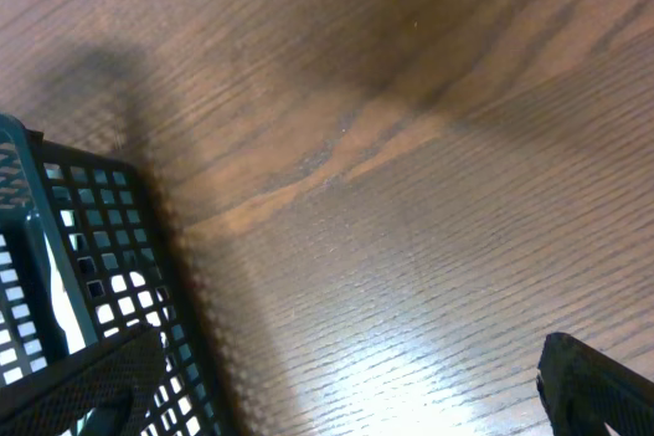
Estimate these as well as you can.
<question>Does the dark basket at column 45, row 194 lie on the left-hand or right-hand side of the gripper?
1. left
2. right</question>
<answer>1</answer>
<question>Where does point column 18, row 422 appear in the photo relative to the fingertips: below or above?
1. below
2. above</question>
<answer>1</answer>
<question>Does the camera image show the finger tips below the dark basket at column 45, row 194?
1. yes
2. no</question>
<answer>1</answer>
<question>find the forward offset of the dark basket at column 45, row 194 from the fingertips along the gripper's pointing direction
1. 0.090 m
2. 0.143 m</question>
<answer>1</answer>
